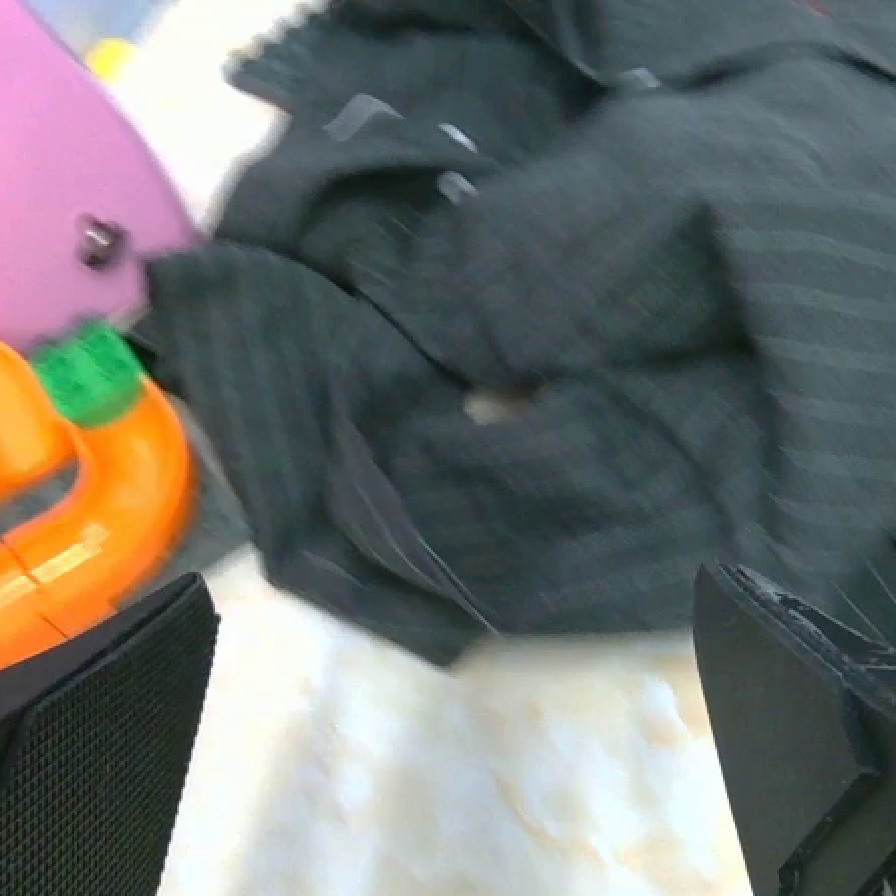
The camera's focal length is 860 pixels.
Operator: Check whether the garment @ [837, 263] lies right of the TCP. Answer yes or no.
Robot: yes
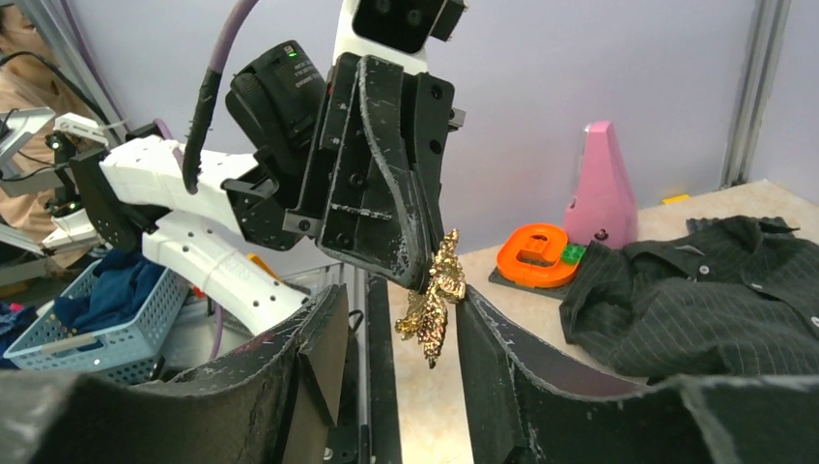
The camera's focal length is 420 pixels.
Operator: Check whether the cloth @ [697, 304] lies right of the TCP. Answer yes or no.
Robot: yes
